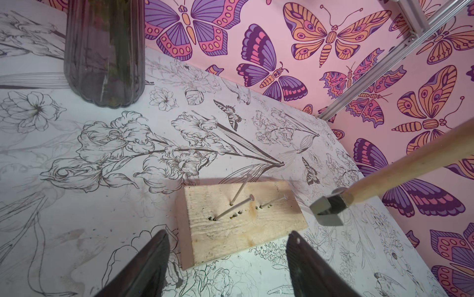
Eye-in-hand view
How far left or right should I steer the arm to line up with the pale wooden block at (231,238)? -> 0.2cm to the right, roughly.
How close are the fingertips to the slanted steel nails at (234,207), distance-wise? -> Estimated at 12.8cm.
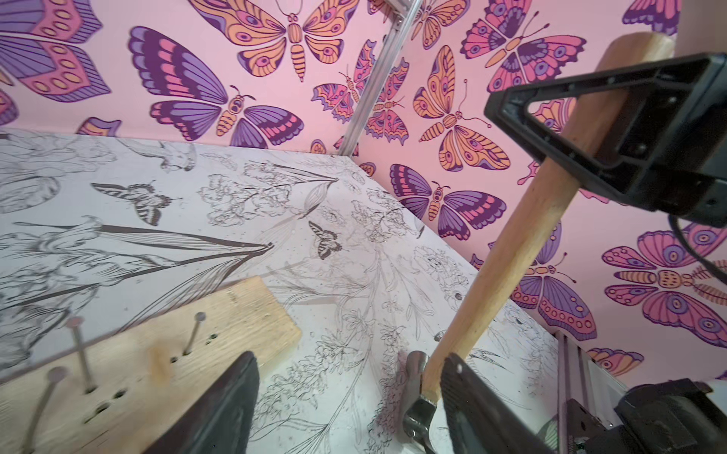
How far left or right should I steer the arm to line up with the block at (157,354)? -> 14.2cm to the left, roughly.
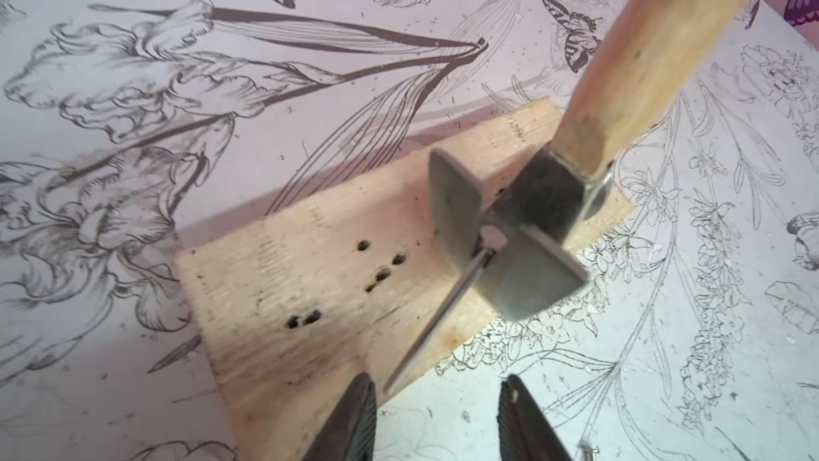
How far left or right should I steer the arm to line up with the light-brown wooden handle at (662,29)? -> 5.0cm to the right, roughly.
